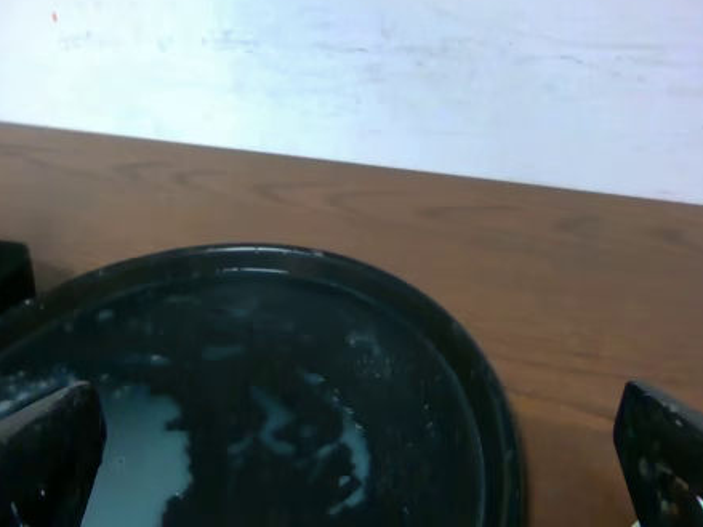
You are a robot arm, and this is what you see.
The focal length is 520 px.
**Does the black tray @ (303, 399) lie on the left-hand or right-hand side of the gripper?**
left

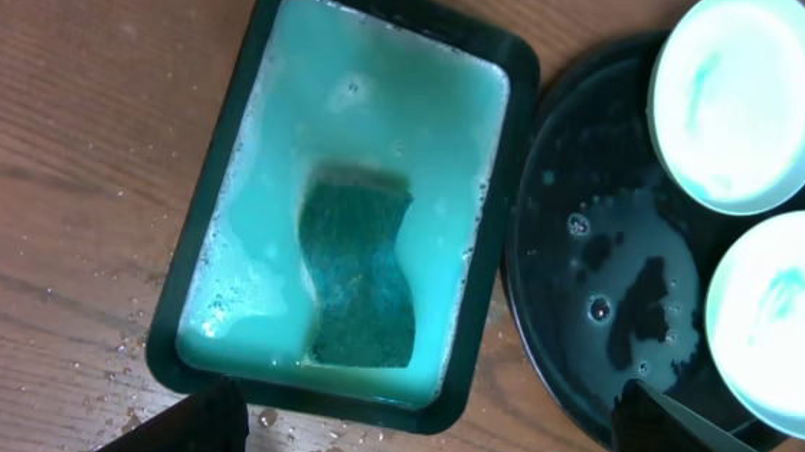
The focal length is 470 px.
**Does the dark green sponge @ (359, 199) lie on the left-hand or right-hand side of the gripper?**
left

